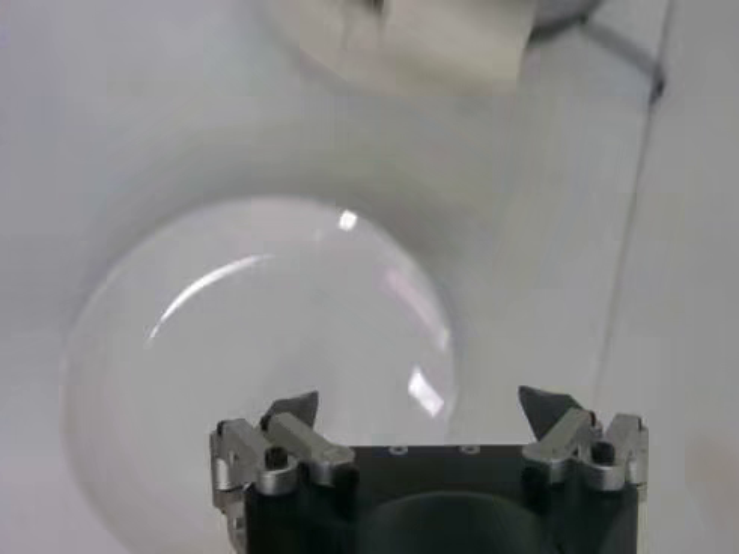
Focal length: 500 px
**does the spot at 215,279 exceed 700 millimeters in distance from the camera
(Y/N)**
N

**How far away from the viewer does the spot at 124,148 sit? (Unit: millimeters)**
about 388 millimeters

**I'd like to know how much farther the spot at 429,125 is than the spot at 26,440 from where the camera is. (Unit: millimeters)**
about 78 millimeters

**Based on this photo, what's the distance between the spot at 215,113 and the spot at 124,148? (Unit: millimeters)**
about 73 millimeters

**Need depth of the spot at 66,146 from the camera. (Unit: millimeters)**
about 378 millimeters

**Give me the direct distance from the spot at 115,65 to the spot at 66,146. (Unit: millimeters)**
about 70 millimeters

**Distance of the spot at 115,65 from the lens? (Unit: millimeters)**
about 384 millimeters

